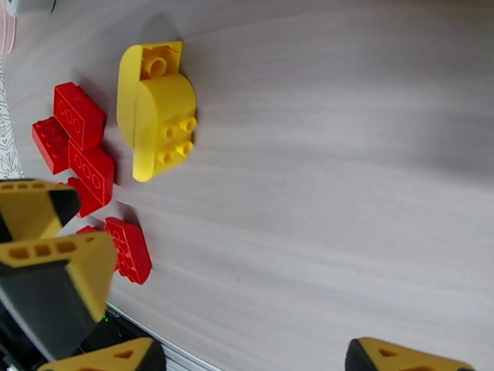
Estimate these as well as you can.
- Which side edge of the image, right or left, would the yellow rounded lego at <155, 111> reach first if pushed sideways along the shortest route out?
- left
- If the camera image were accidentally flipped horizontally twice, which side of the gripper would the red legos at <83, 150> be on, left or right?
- left
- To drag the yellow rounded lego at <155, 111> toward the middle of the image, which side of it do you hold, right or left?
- right
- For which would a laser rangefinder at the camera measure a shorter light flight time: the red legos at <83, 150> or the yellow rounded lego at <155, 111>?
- the yellow rounded lego
